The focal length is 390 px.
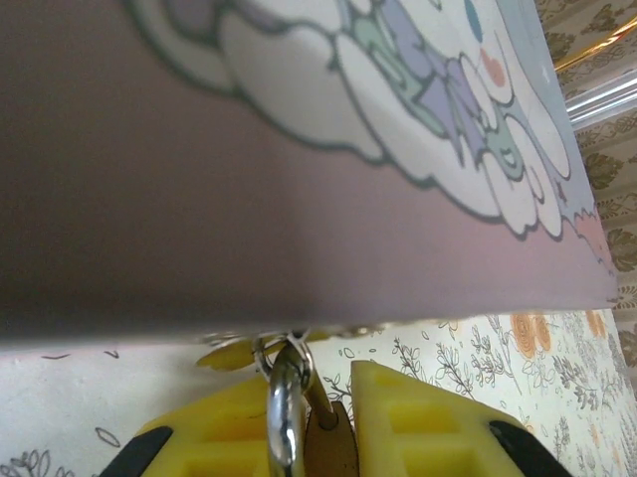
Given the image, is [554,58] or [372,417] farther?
[554,58]

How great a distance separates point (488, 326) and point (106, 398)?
0.192 metres

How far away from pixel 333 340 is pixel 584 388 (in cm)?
30.1

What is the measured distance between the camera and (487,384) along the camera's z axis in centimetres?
19.4

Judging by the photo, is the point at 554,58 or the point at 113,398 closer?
the point at 113,398

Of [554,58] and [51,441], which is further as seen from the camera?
[554,58]

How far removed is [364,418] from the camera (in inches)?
2.58

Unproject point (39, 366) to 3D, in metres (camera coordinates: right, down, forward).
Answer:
(-0.051, 0.023, 0.069)

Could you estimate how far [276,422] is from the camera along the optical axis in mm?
64

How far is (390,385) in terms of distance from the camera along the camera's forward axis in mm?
77

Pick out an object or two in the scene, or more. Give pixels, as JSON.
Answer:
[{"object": "tin", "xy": [299, 179]}]

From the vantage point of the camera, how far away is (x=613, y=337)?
1.533ft

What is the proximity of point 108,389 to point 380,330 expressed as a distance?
0.092 m

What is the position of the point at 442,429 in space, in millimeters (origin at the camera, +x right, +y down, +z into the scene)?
(22, 35, 71)

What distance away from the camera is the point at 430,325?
0.556 ft

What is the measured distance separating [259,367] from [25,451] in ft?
0.152

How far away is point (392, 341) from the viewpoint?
0.479ft

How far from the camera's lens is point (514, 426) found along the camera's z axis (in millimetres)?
62
